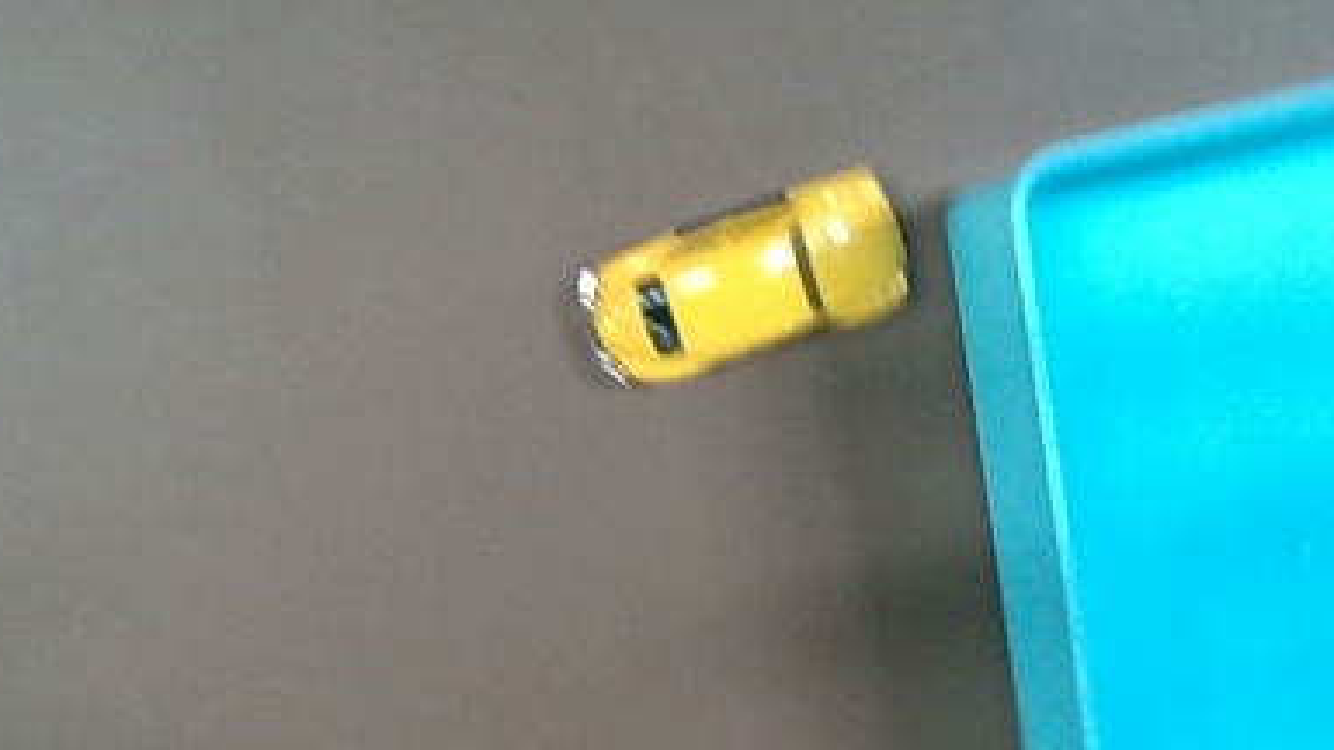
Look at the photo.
Report the longest visible dimension of the car near [738, 279].
104mm.
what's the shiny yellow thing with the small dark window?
it's a toy car.
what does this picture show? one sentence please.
a yellow toy car sits on a plain grey-brown surface, next to the corner of a bright blue tray or bin on the right.
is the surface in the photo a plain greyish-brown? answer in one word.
yes
